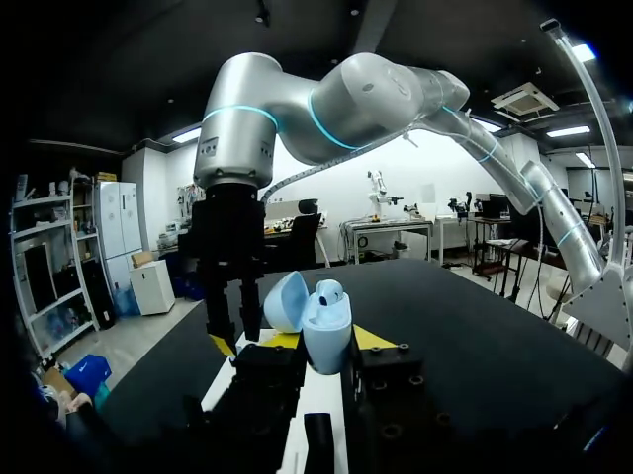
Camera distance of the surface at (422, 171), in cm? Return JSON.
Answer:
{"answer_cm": 297.6}
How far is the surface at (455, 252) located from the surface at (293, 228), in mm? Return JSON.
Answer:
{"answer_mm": 2866}
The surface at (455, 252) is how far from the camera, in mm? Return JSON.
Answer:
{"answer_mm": 3242}
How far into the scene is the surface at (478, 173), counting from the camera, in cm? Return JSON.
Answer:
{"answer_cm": 298.5}
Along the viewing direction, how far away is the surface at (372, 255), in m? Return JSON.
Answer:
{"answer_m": 2.842}
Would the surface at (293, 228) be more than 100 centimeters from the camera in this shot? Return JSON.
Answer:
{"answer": true}
